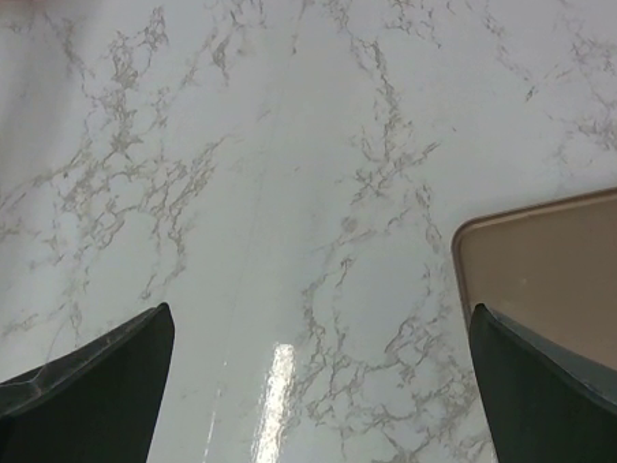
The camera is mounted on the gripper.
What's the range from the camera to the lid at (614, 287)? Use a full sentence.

The range from the camera to the lid at (614, 287) is 353 mm.

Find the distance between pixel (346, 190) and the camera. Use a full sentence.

Along the camera's viewing axis, pixel (346, 190) is 429 mm out.

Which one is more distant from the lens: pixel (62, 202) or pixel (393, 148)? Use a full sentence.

Ranking pixel (62, 202) and pixel (393, 148) by depth, the farther comes out as pixel (62, 202).

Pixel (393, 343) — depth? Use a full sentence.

The z-distance from the camera to pixel (393, 343) is 385 mm.

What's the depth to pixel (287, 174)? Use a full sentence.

The depth of pixel (287, 174) is 447 mm.

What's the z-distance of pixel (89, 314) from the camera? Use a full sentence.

The z-distance from the camera to pixel (89, 314) is 461 mm.

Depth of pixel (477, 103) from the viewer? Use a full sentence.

The distance from the camera to pixel (477, 103) is 420 mm.

